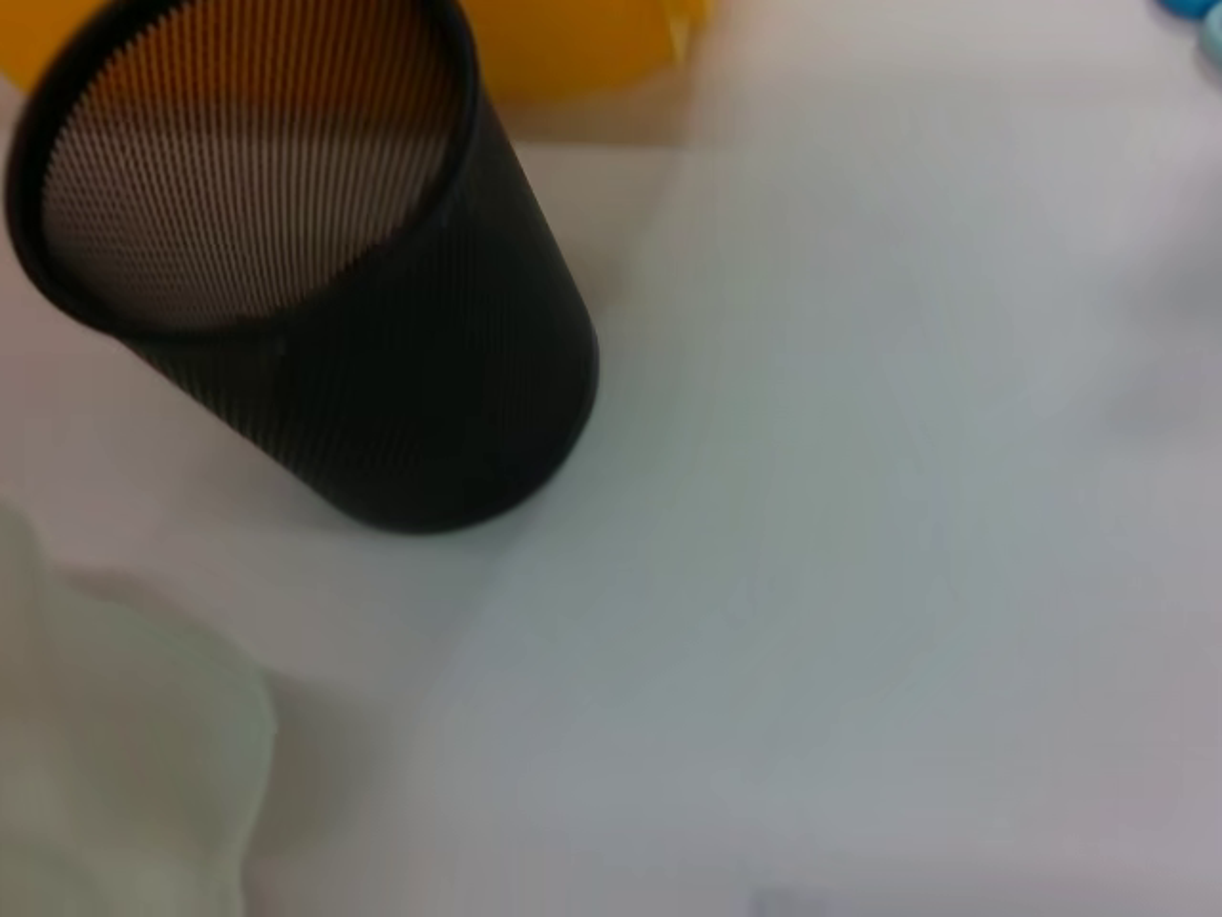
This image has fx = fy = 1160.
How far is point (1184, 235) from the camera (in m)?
0.257
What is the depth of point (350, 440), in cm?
21.8
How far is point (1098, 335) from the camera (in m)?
0.253
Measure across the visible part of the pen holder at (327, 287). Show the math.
Actual span ≈ 7.8 cm
Edges: (204, 406), (471, 35)
Span in pixels = √((471 − 204)² + (406 − 35)²) = 457 px
